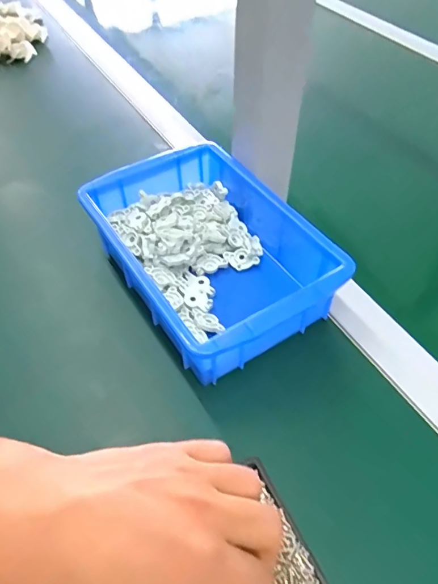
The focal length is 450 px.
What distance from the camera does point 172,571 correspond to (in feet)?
0.550

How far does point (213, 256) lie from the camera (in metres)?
0.384

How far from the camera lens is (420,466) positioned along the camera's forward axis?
413mm

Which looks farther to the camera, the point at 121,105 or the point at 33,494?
the point at 121,105

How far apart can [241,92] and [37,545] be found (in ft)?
1.026

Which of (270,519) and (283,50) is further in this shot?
(283,50)

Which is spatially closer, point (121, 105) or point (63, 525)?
point (63, 525)

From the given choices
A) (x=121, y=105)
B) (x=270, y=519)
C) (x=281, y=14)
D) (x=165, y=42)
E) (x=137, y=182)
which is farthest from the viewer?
(x=165, y=42)

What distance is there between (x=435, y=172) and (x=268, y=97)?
473mm

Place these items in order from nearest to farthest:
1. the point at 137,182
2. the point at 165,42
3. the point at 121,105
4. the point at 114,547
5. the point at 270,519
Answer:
1. the point at 114,547
2. the point at 270,519
3. the point at 137,182
4. the point at 121,105
5. the point at 165,42

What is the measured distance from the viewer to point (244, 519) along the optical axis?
191 millimetres

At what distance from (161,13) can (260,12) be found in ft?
5.342

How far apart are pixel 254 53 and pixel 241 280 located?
171mm

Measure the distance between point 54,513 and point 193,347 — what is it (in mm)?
125

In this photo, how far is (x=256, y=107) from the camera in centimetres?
33.9

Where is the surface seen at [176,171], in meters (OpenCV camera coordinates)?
(-0.039, -0.109, 0.406)

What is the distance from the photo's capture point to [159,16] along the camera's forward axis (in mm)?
1678

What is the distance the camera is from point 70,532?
16.3cm

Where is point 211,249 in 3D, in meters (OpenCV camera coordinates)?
(-0.007, -0.036, 0.385)

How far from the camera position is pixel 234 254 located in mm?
387

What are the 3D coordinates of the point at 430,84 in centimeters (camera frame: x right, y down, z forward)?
(29.5, -29.0, 62.7)

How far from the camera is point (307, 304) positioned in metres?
0.296
